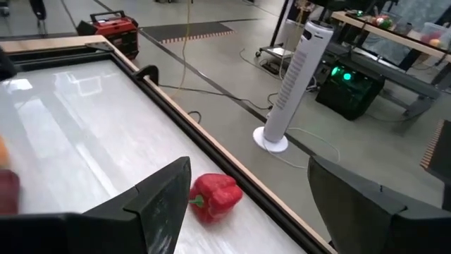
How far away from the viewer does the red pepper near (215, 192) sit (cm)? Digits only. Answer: 34.7
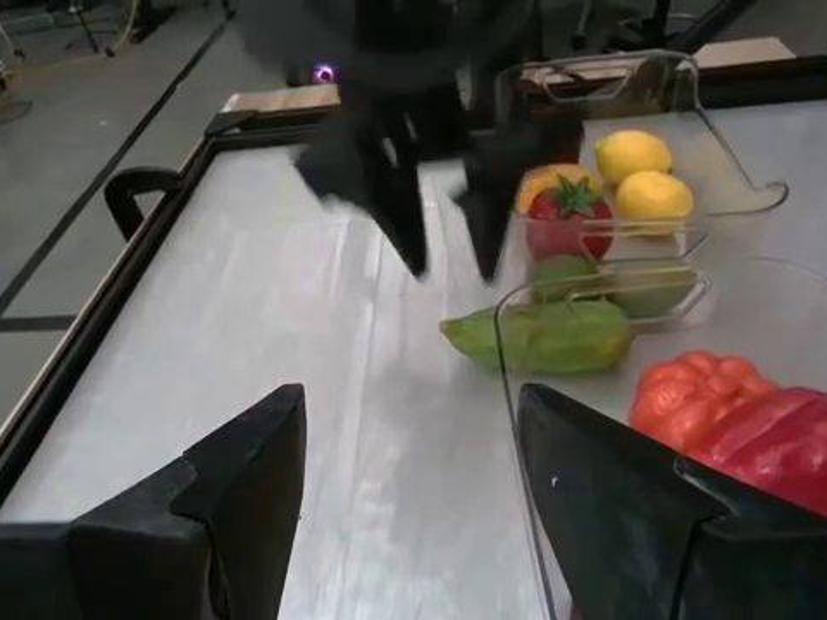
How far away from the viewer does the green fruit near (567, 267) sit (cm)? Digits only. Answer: 39.9
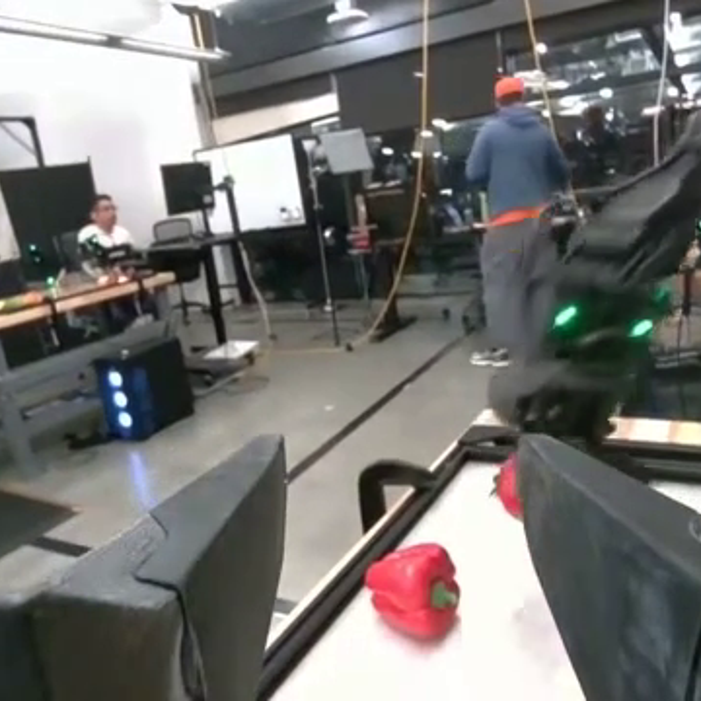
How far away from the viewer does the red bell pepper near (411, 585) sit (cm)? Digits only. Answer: 51.9
